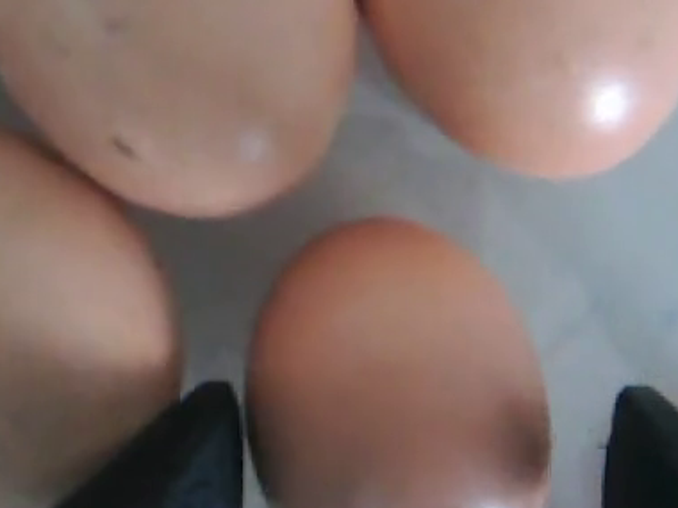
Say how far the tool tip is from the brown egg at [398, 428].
1.7 centimetres
